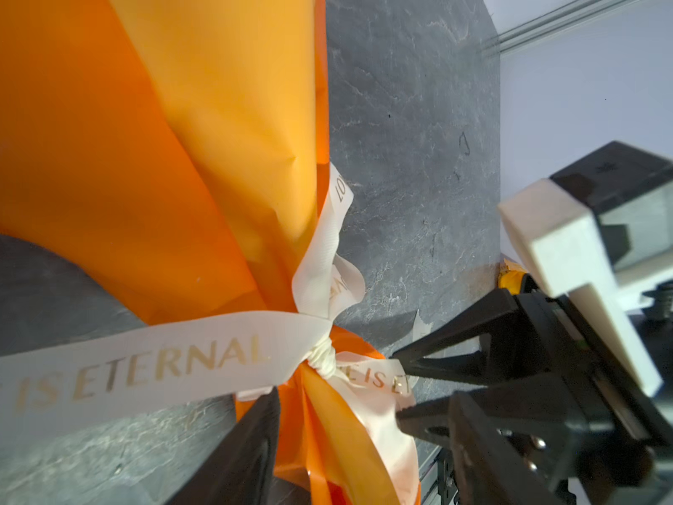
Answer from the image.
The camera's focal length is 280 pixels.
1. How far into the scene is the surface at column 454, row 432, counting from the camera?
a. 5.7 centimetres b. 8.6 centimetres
b
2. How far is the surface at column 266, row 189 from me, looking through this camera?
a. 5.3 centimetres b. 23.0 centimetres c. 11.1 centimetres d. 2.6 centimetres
c
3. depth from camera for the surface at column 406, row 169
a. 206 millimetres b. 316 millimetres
b
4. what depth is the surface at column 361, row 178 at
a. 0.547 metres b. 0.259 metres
b
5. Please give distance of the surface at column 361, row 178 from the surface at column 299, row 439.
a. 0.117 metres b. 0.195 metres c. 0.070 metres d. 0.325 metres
b
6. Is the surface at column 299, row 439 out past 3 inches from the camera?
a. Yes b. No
a
